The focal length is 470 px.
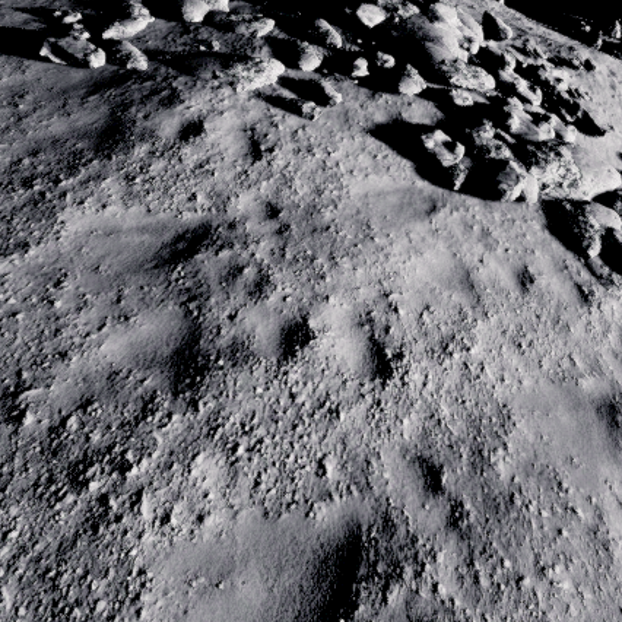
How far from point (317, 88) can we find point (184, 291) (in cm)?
552

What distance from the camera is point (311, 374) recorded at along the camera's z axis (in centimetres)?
512

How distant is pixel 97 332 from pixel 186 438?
5.03 feet

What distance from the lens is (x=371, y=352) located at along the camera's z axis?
18.1 feet

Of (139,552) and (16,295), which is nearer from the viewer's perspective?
(139,552)

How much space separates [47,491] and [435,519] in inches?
130

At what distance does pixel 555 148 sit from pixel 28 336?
32.2 feet

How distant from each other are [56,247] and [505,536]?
5729 millimetres

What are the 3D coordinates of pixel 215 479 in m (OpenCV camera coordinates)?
(-0.82, 1.45, 4.21)

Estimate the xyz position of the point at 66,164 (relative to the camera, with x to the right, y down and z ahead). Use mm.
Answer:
(-3359, -2045, 6559)

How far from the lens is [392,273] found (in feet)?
21.3

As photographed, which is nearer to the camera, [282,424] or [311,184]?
[282,424]

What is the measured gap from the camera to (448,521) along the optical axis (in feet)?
14.4

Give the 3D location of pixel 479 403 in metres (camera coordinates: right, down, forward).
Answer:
(2.01, 1.09, 5.51)

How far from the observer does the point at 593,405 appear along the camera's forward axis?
590cm

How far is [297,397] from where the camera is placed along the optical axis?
4.91 meters

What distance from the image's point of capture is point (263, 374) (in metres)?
4.97

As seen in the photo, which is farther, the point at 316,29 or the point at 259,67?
the point at 316,29

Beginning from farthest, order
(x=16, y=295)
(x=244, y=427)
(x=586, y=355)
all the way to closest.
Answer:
1. (x=586, y=355)
2. (x=16, y=295)
3. (x=244, y=427)

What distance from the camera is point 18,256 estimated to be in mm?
5450

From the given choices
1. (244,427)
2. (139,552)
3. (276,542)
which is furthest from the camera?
(244,427)

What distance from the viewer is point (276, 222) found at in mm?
6706

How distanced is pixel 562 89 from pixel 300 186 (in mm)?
9668
